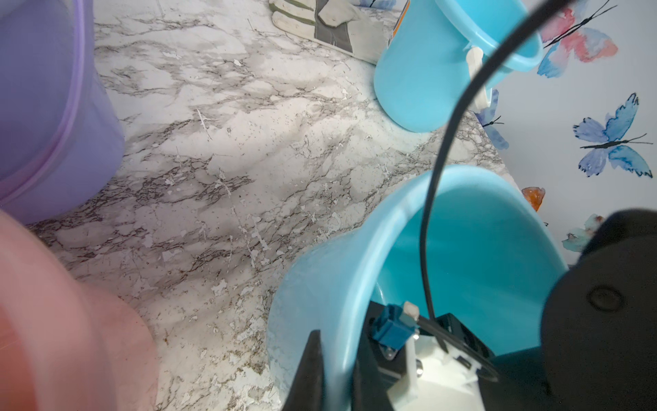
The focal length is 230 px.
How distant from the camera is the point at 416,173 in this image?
0.417 m

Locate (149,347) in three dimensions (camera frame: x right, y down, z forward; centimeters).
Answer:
(-16.8, 11.8, 21.1)

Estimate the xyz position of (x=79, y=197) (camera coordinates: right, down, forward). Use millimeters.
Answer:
(-226, -10, 207)

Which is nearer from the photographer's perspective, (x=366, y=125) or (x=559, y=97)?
(x=366, y=125)

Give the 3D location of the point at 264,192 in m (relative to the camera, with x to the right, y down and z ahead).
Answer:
(-0.087, -0.021, 0.300)

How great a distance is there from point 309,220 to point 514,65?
0.316 metres

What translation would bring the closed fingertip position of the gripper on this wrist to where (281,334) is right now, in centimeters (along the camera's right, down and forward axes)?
(-3.0, 1.9, 4.2)

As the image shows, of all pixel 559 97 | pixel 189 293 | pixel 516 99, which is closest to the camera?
pixel 189 293

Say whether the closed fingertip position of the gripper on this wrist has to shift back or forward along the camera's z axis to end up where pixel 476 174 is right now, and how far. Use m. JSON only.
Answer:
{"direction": "forward", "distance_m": 0.018}

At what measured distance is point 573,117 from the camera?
48.4cm

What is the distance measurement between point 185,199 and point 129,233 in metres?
0.059

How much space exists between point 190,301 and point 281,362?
15.6 centimetres

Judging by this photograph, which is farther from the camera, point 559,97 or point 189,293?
point 559,97

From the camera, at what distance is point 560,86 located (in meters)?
0.486

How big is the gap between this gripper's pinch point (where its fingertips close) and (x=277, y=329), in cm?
7.1

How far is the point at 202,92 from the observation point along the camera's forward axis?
0.314 metres

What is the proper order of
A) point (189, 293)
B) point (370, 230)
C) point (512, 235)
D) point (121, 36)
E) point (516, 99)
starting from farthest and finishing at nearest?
point (516, 99) > point (121, 36) > point (189, 293) > point (512, 235) > point (370, 230)

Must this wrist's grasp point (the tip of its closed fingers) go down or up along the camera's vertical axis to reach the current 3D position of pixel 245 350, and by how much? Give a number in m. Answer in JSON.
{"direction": "down", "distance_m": 0.085}

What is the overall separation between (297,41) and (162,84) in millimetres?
241

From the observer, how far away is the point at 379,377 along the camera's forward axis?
73 millimetres

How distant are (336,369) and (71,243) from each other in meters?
0.286

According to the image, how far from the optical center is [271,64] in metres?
0.377

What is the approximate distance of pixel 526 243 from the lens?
0.142 meters

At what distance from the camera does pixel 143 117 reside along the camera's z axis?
0.900 ft

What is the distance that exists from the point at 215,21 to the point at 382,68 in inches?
11.01

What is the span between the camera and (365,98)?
1.427 feet
